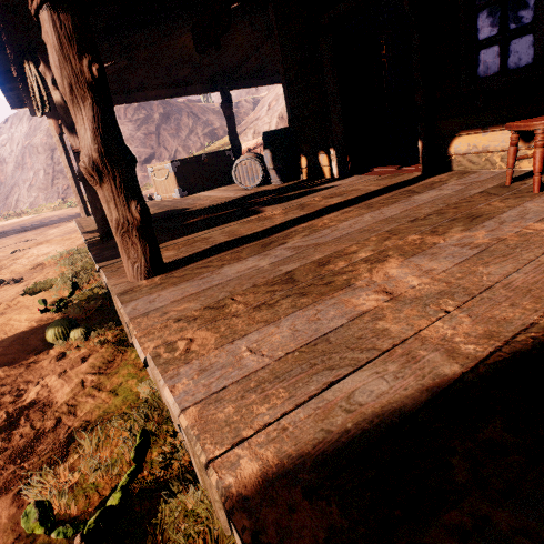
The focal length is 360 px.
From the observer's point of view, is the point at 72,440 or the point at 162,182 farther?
the point at 162,182

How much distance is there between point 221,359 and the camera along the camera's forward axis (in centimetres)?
144

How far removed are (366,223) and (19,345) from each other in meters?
4.40

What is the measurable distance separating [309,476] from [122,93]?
9.97m

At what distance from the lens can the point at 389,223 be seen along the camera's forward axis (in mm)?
2800

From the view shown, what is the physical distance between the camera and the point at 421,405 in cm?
102

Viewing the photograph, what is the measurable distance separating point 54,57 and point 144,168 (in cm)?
3577

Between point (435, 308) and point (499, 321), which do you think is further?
point (435, 308)

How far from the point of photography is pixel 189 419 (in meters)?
1.15

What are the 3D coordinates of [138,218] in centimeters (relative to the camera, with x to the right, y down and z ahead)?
(-96, -39, 249)

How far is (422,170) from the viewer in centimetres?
446

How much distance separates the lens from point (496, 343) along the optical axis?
1.20 m

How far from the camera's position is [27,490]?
227 cm

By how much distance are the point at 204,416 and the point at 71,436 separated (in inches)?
82.8

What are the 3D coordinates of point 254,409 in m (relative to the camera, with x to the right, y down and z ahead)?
(-0.06, 0.43, 1.14)

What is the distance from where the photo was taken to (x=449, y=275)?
5.72 ft

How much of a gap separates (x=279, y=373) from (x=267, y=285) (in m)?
0.84

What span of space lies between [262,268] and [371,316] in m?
1.03

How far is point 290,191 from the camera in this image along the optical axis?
5.39 m

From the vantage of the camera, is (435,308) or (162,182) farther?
(162,182)

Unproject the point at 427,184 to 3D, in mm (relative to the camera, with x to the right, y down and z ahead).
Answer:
(1664, -940, 3811)

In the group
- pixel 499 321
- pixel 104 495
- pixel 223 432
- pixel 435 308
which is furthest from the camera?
pixel 104 495

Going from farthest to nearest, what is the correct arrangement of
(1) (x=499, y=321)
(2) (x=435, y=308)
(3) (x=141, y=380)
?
(3) (x=141, y=380), (2) (x=435, y=308), (1) (x=499, y=321)
